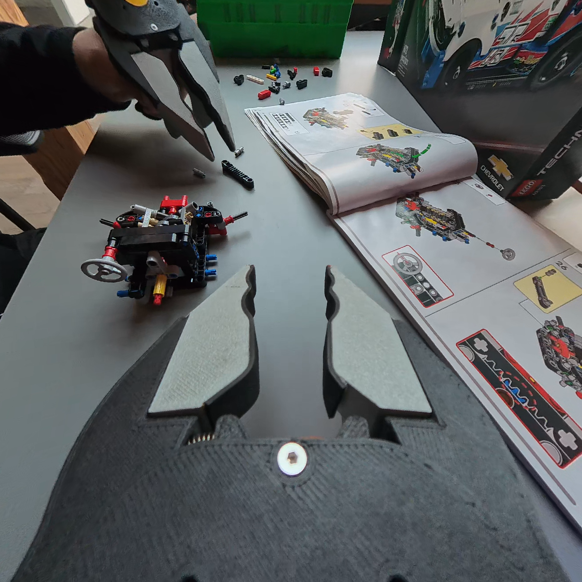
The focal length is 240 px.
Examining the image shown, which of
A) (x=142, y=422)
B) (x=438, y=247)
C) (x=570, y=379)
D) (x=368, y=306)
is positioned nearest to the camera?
(x=142, y=422)

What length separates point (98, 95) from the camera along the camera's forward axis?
269mm

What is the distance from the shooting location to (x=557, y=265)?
0.721 ft

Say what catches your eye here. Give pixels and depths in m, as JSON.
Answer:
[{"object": "open booklet", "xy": [393, 163], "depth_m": 0.259}, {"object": "beam", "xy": [237, 174], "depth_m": 0.277}, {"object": "green bin", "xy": [274, 28], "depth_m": 0.468}]

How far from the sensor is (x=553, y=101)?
21.8 cm

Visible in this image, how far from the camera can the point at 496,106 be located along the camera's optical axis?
273mm

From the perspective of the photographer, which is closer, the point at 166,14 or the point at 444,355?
the point at 444,355

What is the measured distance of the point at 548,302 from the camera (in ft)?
0.651

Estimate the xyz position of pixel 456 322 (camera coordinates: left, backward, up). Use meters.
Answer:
(-0.127, -0.187, -0.024)

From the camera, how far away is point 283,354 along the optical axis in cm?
17.4

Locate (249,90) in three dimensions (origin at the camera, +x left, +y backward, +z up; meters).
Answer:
(0.072, -0.418, 0.344)

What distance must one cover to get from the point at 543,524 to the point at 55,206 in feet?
5.928

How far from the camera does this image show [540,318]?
0.191m

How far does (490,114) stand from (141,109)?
420 millimetres

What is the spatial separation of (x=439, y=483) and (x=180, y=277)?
0.198 meters

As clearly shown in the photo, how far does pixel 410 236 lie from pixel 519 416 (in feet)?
0.513

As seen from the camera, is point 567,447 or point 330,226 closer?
point 567,447

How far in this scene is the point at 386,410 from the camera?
63mm
